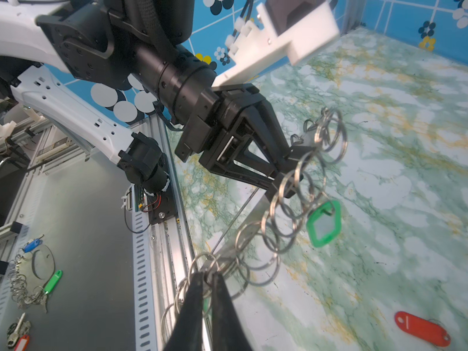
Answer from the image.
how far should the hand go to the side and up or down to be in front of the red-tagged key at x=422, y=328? Move 27.3 cm right and 19.1 cm down to align with the red-tagged key at x=422, y=328.
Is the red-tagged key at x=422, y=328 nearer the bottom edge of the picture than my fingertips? Yes.
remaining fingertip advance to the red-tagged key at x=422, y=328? It's 7.1 cm.
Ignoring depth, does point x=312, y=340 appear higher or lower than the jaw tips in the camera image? Point x=312, y=340 is lower in the camera image.
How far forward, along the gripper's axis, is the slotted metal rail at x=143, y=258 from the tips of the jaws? About 23.7 cm along the axis.
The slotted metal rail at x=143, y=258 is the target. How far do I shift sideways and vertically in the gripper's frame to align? Aligning the claw with the slotted metal rail at x=143, y=258 in the gripper frame takes 13.0 cm left and 26.2 cm down.
